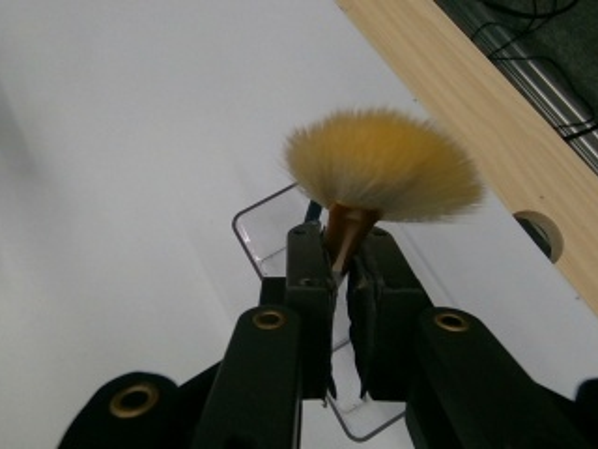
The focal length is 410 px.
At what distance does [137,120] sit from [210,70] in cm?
8.0

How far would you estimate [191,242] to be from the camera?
318 millimetres

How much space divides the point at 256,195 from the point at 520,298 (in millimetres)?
216

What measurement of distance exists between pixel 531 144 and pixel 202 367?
345mm

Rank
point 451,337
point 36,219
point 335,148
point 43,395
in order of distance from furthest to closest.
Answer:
1. point 36,219
2. point 43,395
3. point 335,148
4. point 451,337

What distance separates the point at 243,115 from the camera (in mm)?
354

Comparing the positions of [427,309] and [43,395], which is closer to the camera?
[427,309]

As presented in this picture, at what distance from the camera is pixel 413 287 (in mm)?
76

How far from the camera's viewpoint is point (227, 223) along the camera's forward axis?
322 mm

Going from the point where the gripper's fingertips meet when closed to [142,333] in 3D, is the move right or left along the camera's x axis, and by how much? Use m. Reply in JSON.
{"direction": "left", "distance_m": 0.122}

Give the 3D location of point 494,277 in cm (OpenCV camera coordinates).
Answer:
(14.9, 4.1, 31.1)

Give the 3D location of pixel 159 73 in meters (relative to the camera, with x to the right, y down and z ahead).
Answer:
(-0.128, -0.139, 0.372)

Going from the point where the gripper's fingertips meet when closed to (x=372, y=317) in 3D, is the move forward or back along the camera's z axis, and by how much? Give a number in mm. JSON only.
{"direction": "back", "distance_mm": 36}

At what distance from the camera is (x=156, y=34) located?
0.387 meters

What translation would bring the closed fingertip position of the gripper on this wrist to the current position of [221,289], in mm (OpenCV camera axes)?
(-66, 42, 193)

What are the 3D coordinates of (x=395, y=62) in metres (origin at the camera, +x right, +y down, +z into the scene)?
(0.096, -0.161, 0.403)

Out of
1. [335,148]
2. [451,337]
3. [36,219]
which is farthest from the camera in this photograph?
[36,219]

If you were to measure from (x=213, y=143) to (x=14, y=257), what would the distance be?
0.184 m

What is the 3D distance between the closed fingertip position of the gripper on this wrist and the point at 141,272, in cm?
24.0

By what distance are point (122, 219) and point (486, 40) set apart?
1390 millimetres

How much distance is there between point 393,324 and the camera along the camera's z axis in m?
0.075

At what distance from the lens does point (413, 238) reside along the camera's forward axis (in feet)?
1.054

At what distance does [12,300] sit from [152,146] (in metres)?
0.162

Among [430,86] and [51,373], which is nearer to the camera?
[51,373]

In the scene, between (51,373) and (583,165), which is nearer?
(51,373)

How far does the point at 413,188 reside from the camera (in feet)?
0.272

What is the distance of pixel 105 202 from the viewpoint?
0.332 meters
